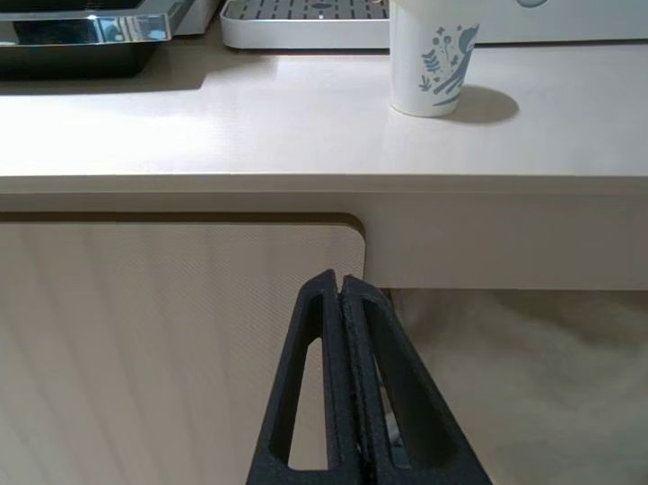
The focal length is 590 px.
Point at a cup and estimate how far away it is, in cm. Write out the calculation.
Location: (433, 16)
Edges: (390, 52), (471, 52)
Span in pixels = 471 - 390 = 81 px
True span ~ 5.7 cm
Distance from the camera = focal length * true span / span in pixels = 590 * 5.7 / 81 = 41.5 cm
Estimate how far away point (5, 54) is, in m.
0.50
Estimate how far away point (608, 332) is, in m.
0.70
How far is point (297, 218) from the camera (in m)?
0.41
